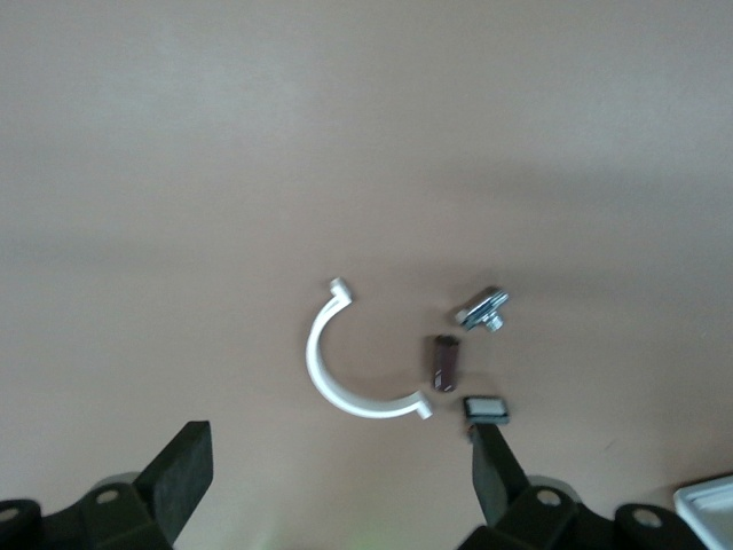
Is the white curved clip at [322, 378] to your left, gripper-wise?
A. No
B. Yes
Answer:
B
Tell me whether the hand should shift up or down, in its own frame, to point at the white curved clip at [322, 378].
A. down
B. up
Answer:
A
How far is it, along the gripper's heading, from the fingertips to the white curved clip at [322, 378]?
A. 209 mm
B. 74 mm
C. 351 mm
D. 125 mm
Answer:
C
